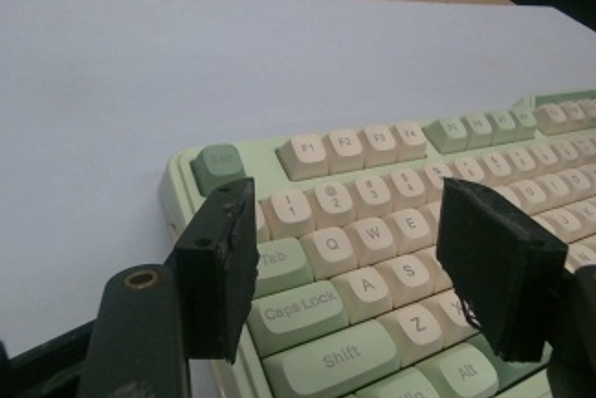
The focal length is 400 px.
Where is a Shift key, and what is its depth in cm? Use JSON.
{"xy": [323, 369], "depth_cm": 11.5}
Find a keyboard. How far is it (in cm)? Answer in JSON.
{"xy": [364, 351], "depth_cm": 12.2}
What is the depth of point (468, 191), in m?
0.092
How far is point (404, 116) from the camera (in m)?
0.279
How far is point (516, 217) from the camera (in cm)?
7.9
